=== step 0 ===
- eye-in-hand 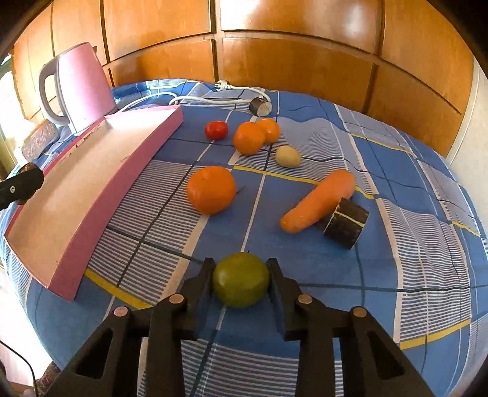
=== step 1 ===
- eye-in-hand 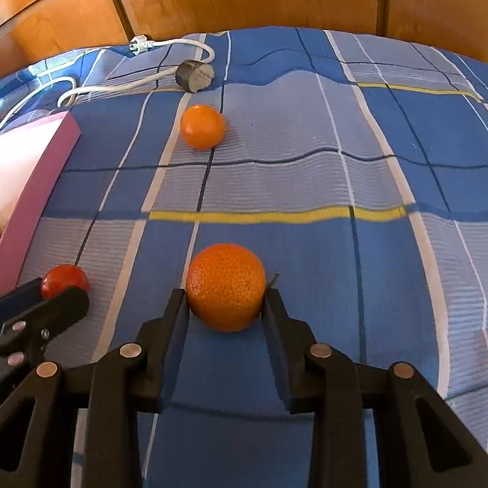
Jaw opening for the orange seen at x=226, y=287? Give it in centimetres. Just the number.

3.2

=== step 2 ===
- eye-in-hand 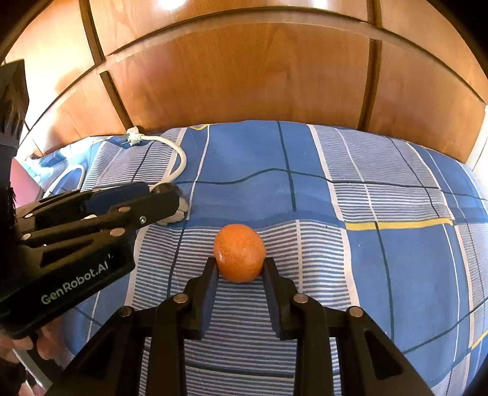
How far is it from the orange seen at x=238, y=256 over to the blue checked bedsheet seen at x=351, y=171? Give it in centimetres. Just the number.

14.4

